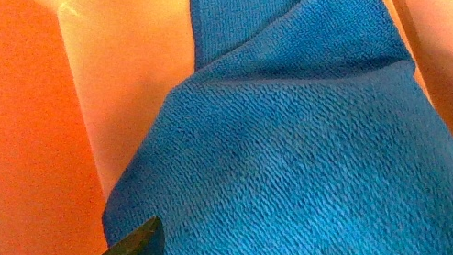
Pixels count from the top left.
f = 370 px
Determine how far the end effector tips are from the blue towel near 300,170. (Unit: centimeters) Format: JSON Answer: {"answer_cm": 5.6}
